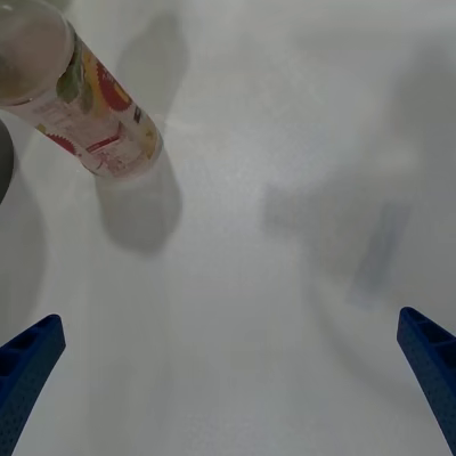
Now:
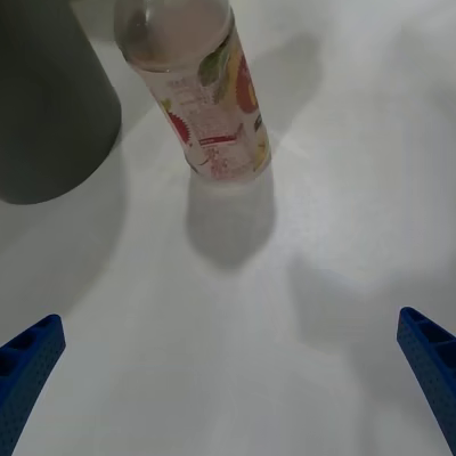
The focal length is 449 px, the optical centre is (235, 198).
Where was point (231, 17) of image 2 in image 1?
[72, 33]
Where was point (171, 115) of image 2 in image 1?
[50, 136]
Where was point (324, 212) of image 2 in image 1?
[222, 177]
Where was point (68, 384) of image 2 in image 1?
[41, 400]
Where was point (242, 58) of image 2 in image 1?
[98, 65]
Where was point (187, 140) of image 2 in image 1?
[75, 152]
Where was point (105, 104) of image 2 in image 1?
out of view
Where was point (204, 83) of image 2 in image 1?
[68, 101]
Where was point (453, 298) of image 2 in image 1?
[344, 218]
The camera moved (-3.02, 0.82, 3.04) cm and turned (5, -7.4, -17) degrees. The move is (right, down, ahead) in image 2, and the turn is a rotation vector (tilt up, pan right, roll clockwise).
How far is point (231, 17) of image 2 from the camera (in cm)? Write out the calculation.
Same point in image 1: (72, 33)
Lens distortion: small
With the camera's turn undone = (72, 33) rotated by (-5, 7.4, 17) degrees = (184, 51)
Shift in x = 184 − 231 = -47 px
Pixels from centre = 184 − 235 = -51 px
Depth = (focal length × move right − pixels from centre × move ahead) ÷ shift = (449 × (-3.02) − (-51) × 3.04) ÷ (-47) = (-1355.98 − (-155.04)) ÷ (-47) = -1200.94 ÷ (-47) = 25.6 cm
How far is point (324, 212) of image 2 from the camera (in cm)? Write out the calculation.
Same point in image 1: (222, 177)
Lens distortion: small
With the camera's turn undone = (222, 177) rotated by (-5, 7.4, 17) degrees = (280, 221)
Shift in x = 280 − 324 = -44 px
Pixels from centre = 280 − 235 = 45 px
Depth = (focal length × move right − pixels from centre × move ahead) ÷ shift = (449 × (-3.02) − 45 × 3.04) ÷ (-44) = (-1355.98 − 136.8) ÷ (-44) = -1492.78 ÷ (-44) = 33.9 cm
